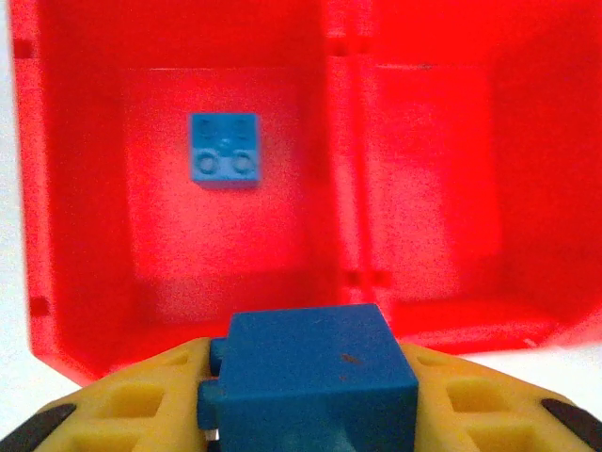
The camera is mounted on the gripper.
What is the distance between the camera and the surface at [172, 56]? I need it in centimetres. Roughly 18.9 cm.
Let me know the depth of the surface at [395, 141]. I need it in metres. Roughly 0.220 m.
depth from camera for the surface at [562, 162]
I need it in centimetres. Roughly 17.9 cm.
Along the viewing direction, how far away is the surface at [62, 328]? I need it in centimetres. Roughly 13.2 cm.
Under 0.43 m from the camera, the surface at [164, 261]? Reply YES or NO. YES.
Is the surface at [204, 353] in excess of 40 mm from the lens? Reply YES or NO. YES.
